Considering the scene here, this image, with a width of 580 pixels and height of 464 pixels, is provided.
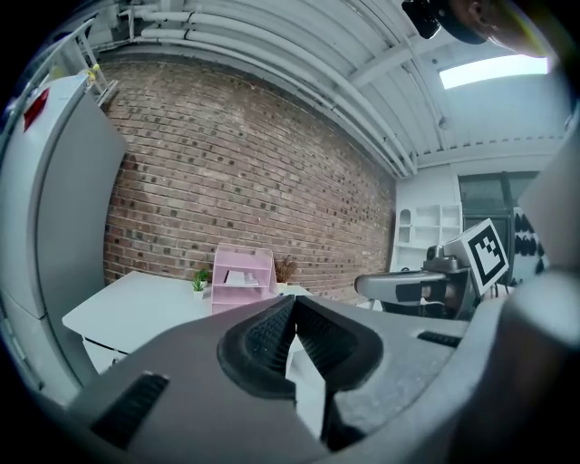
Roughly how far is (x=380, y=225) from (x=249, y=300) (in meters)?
2.016

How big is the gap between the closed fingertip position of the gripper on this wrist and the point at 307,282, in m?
1.155

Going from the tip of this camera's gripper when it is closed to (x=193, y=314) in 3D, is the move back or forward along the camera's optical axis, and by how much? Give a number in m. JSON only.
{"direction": "forward", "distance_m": 0.324}

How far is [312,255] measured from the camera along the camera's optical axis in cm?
118.8

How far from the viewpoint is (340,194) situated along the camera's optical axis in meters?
1.356

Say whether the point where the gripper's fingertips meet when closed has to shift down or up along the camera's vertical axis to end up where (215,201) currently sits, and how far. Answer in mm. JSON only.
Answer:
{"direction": "up", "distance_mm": 227}

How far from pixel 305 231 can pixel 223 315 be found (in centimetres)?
109.1

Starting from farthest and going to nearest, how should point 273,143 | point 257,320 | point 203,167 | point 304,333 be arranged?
point 273,143
point 203,167
point 304,333
point 257,320

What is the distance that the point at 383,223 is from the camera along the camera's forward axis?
190.5cm

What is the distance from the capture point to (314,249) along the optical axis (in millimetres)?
1196

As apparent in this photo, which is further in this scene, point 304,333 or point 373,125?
point 373,125

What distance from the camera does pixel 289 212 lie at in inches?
41.74

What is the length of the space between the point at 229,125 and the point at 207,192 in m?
0.522

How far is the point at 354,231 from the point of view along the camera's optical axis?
59.07 inches

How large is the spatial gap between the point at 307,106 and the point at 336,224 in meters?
1.271

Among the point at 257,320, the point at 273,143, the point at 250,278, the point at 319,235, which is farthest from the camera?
the point at 319,235

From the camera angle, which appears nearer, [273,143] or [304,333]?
[304,333]

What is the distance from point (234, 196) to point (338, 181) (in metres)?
1.031

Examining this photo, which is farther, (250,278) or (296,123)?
(296,123)

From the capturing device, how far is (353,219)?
148.4 centimetres

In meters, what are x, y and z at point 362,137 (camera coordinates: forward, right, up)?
(1.413, 0.891, 1.155)

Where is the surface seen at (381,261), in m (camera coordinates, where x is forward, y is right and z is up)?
(1.924, 1.438, -0.520)

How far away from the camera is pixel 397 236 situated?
1848 mm

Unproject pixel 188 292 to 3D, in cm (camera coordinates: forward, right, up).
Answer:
(58.1, -54.8, -33.5)

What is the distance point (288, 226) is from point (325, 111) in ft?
4.472

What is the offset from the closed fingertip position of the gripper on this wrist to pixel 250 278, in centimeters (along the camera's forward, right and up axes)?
(47.5, -19.6, -17.3)

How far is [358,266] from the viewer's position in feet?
5.146
